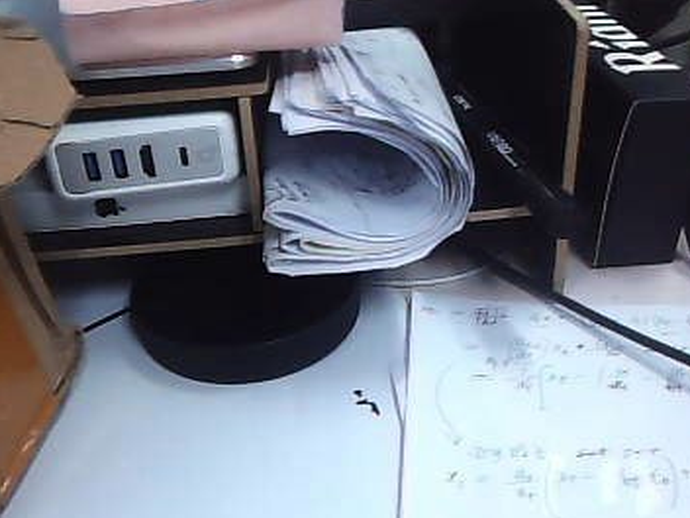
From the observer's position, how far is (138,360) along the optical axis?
1.221 ft

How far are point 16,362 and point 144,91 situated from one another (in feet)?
0.369

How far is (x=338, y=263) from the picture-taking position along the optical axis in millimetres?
342

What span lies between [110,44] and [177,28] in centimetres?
2.5

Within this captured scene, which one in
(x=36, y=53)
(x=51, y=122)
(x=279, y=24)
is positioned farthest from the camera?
(x=279, y=24)

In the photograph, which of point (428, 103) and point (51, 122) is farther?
point (428, 103)

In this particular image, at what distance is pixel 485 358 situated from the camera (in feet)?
1.195

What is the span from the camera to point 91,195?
0.361 metres

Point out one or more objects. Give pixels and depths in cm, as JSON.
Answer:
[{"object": "wooden shelf", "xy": [514, 26], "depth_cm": 41.1}]

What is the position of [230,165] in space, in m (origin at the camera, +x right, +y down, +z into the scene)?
(-0.047, -0.038, 0.361)

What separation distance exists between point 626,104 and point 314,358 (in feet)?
0.543

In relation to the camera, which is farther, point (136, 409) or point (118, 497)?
point (136, 409)

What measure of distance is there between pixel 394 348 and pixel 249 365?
0.063m

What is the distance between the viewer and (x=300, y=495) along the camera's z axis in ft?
0.996

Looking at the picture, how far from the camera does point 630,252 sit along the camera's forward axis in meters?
0.414

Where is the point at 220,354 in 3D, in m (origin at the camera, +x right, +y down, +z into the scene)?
(-0.049, 0.038, 0.349)

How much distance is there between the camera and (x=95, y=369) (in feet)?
1.207

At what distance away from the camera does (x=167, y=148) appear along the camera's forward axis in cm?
35.3
